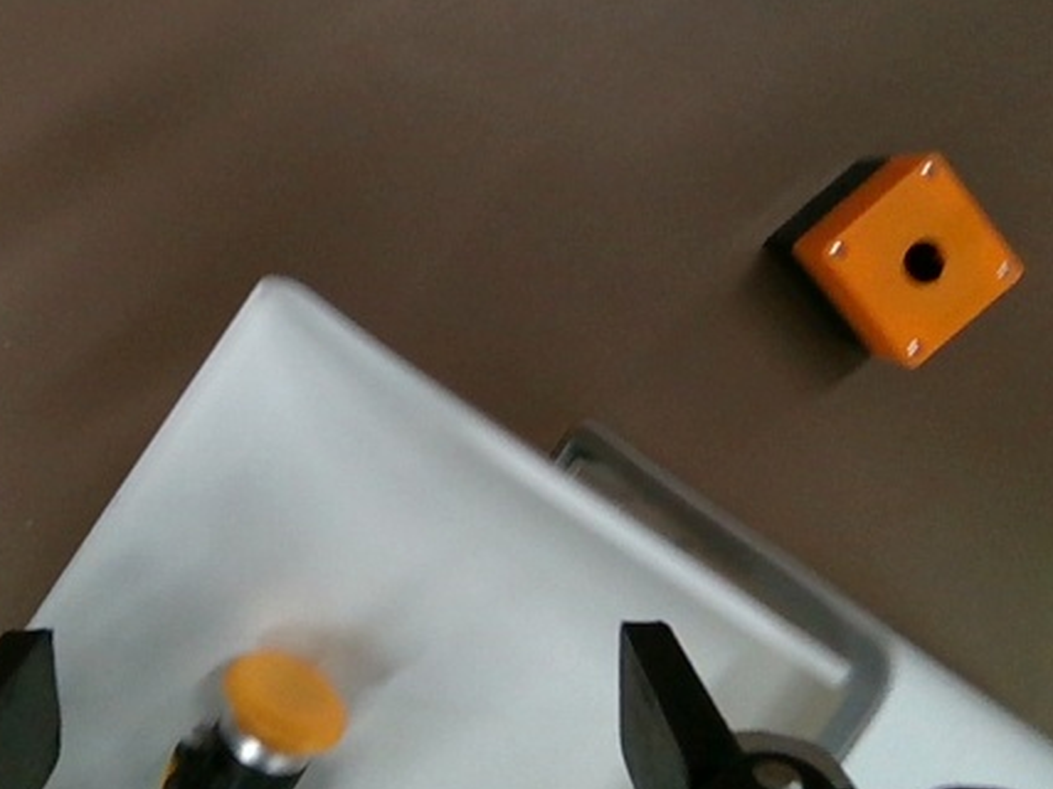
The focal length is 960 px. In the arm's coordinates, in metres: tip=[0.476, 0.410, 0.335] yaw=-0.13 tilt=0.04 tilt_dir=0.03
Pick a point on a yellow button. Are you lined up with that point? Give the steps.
Yellow button: at (270, 733)
Where the gripper would land: (347, 453)
Error right in the picture ≈ -0.025 m
Error up in the picture ≈ -0.087 m
Picture right, in the arm's axes = (cos(yaw), sin(yaw)) = (cos(-0.13), sin(-0.13)) = (0.992, -0.130)
Picture up, in the arm's axes = (-sin(yaw), cos(yaw)) = (0.130, 0.992)
Move = error right × picture right + error up × picture up = -0.025 × (0.992, -0.130) + (-0.087) × (0.130, 0.992) = (-0.036, -0.083) m
Target = tip + move = (0.476, 0.410) + (-0.036, -0.083) = (0.440, 0.327) m
Distance to move = √((-0.036)² + (-0.083)²) = 0.090 m
Lined up (within 0.02 m)? 0.090 ≥ 0.02, so no
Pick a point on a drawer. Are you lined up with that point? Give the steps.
Drawer: at (348, 489)
Where the gripper would land: (347, 453)
Error right in the picture ≈ 0.000 m
Error up in the picture ≈ -0.011 m
Picture right, in the arm's axes = (cos(yaw), sin(yaw)) = (cos(-0.13), sin(-0.13)) = (0.992, -0.130)
Picture up, in the arm's axes = (-sin(yaw), cos(yaw)) = (0.130, 0.992)
Move = error right × picture right + error up × picture up = 0.000 × (0.992, -0.130) + (-0.011) × (0.130, 0.992) = (-0.001, -0.011) m
Target = tip + move = (0.476, 0.410) + (-0.001, -0.011) = (0.475, 0.399) m
Distance to move = √((-0.001)² + (-0.011)²) = 0.011 m
Lined up (within 0.02 m)? 0.011 < 0.02, so yes
